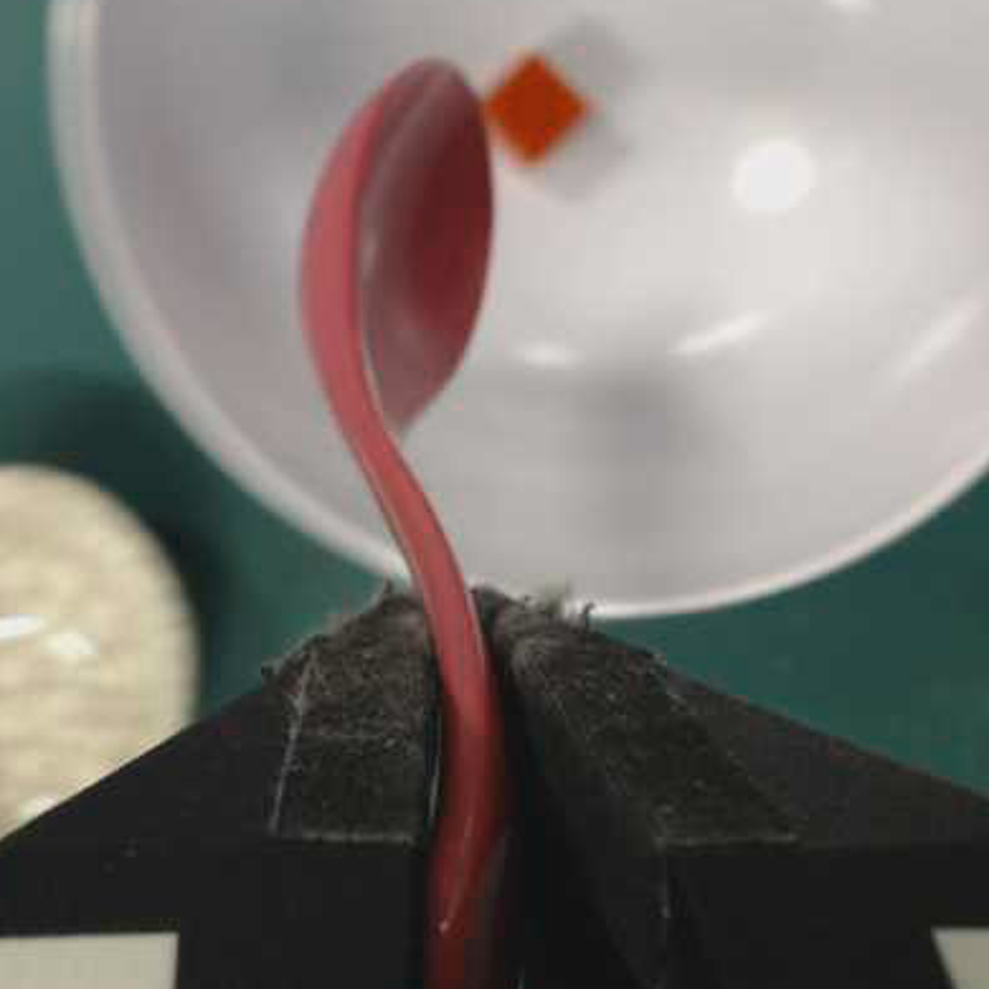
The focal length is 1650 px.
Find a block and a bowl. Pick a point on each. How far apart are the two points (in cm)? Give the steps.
Block: at (536, 105), depth ≈ 27.6 cm
Bowl: at (850, 379), depth ≈ 26.3 cm
Offset in the image plane ≈ 6.8 cm
Depth offset = 27.6 − 26.3 = 1.3 cm
Straight-line distance = √(offset in the image plane² + depth offset²) = √(6.8² + 1.3²) = 6.9 cm
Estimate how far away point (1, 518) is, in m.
0.290
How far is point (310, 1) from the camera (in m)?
0.271
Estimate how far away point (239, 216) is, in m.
0.267
